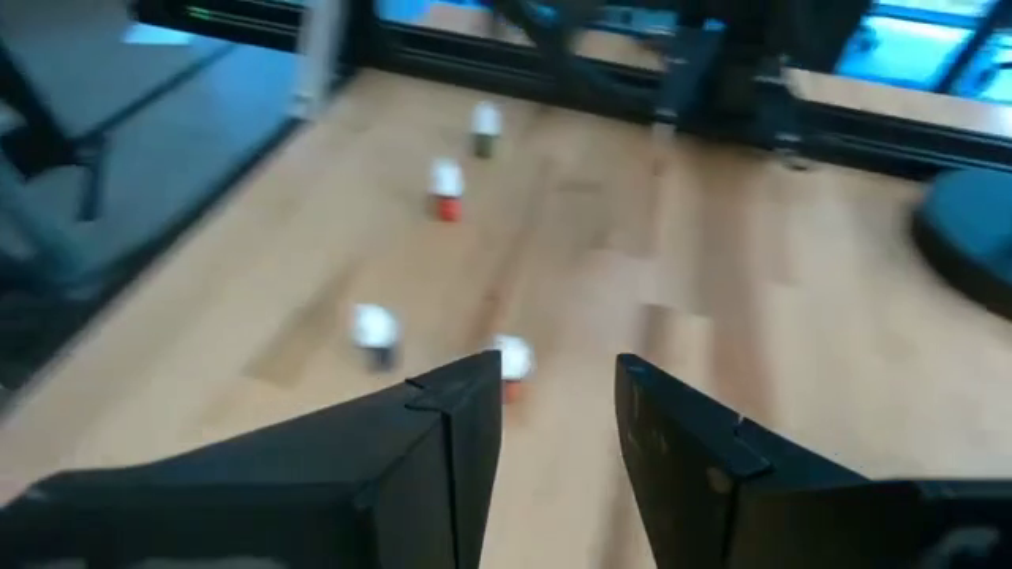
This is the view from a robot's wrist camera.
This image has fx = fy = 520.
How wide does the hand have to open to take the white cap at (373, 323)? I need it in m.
The span of the white cap at (373, 323) from edge to edge is 0.023 m.
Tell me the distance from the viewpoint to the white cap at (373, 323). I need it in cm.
The z-distance from the camera to the white cap at (373, 323) is 27.2 cm.
